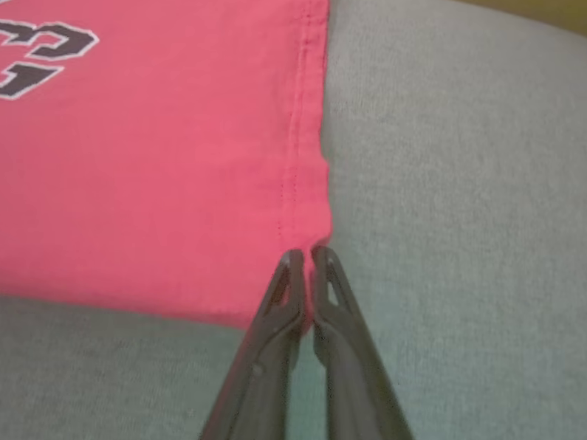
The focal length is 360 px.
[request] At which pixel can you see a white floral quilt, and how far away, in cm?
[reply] not visible
[request] Checking: how far is pixel (12, 10) from my camera right now?
[reply] 23.8 centimeters
[request] Can you see the jersey? (yes/no)
[reply] yes
[request] How far into the scene is pixel (354, 195), counting from the camera?
[reply] 20.3 centimeters
